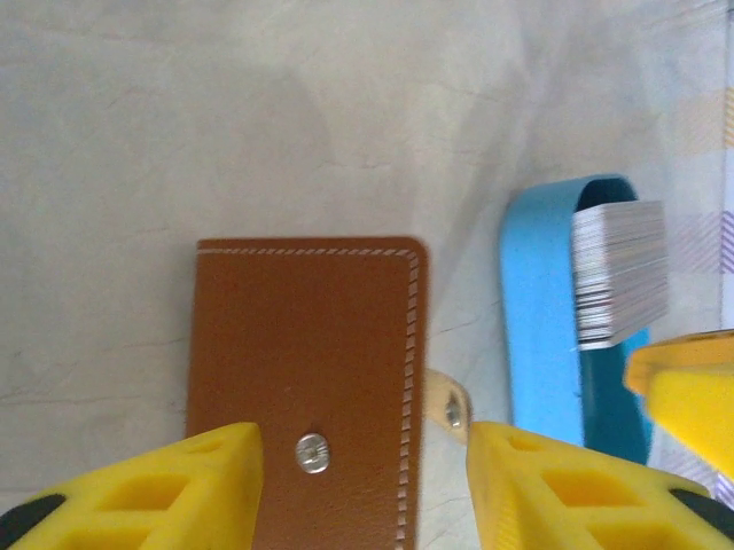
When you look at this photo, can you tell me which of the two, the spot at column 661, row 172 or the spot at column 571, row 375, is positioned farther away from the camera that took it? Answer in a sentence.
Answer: Looking at the spot at column 661, row 172 and the spot at column 571, row 375, the one further back is the spot at column 661, row 172.
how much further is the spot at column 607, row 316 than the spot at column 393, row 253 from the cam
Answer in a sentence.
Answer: Depth-wise, the spot at column 607, row 316 exceeds the spot at column 393, row 253 by 10 cm.
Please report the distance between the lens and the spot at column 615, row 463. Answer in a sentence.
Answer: The depth of the spot at column 615, row 463 is 7 cm.
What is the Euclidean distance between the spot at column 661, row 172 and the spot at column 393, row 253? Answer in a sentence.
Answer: The spot at column 661, row 172 and the spot at column 393, row 253 sit about 43 cm from each other.
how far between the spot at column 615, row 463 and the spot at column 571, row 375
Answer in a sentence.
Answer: The segment joining the spot at column 615, row 463 and the spot at column 571, row 375 has a length of 16 cm.
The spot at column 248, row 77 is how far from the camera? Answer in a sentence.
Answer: Along the camera's viewing axis, the spot at column 248, row 77 is 15 cm out.
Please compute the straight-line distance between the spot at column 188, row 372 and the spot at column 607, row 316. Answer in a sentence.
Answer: The spot at column 188, row 372 and the spot at column 607, row 316 are 18 cm apart.
